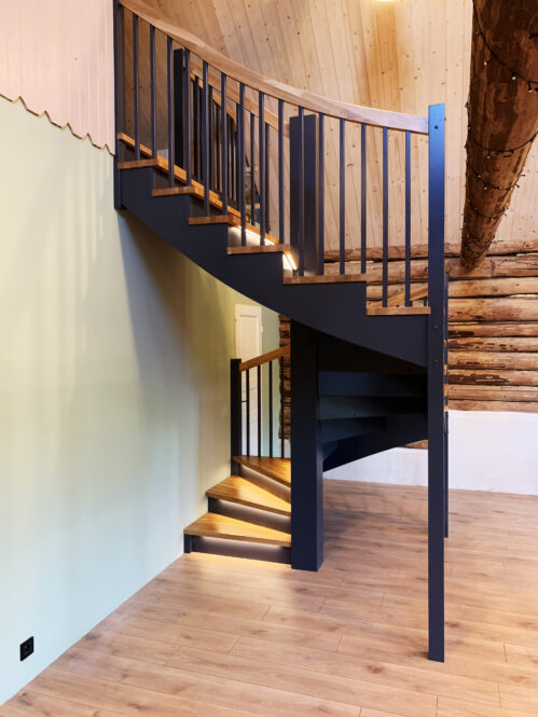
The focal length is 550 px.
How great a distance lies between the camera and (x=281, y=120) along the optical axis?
2.89 meters

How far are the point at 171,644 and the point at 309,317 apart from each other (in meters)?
1.81

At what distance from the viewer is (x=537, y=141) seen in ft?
15.2

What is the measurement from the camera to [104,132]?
3.09 m

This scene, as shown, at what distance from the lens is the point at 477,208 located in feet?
12.0

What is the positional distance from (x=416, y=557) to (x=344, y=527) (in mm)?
763

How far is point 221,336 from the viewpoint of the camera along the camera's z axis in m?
4.80

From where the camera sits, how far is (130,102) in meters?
5.02

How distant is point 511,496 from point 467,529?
1.33 m

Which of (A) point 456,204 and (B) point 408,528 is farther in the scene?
(A) point 456,204

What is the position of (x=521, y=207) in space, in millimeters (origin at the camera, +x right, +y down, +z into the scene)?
(2418, -1447, 5242)

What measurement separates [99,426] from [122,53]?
2245 millimetres

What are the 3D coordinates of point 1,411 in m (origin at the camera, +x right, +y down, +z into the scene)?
(-1.15, 0.23, 2.34)

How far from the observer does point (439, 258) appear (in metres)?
2.66

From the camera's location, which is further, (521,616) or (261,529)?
(261,529)

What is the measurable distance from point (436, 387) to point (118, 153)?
7.35 feet

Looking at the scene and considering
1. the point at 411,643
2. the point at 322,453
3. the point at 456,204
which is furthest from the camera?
the point at 456,204

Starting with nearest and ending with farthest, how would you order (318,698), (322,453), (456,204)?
(318,698), (322,453), (456,204)

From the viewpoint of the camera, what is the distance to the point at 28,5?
8.15 feet

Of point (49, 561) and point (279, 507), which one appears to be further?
point (279, 507)

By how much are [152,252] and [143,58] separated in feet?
7.83

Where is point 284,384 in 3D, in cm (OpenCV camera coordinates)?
(19, 32, 674)

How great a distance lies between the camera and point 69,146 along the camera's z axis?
111 inches
